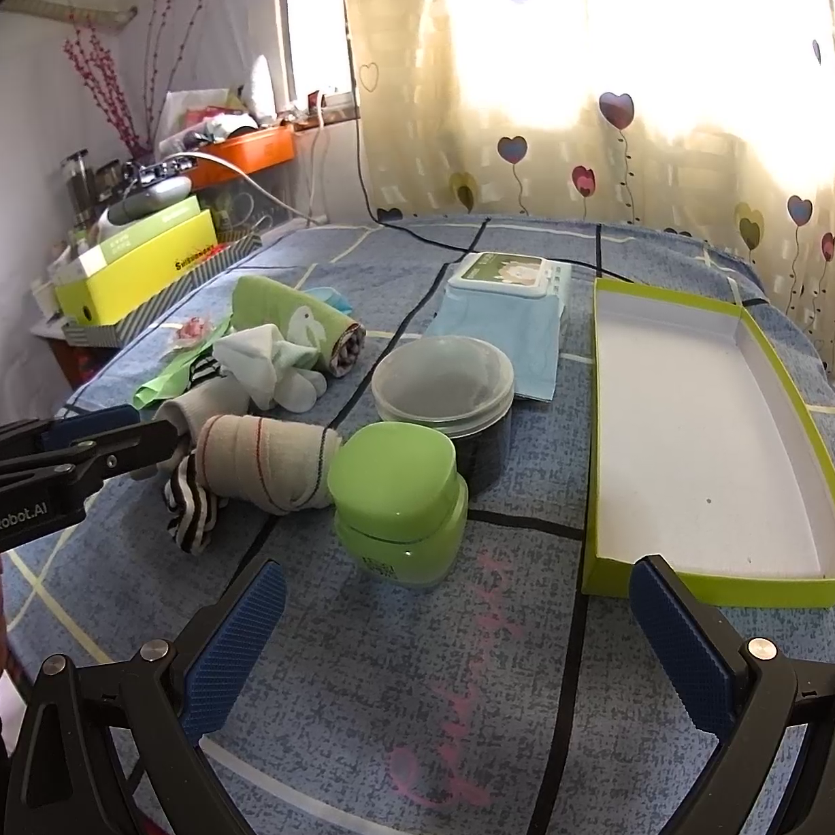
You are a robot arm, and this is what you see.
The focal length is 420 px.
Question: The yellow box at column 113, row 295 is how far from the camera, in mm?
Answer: Around 423 millimeters.

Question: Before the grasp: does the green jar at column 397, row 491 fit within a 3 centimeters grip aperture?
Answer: no

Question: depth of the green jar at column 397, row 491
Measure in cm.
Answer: The green jar at column 397, row 491 sits about 15.1 centimeters away.

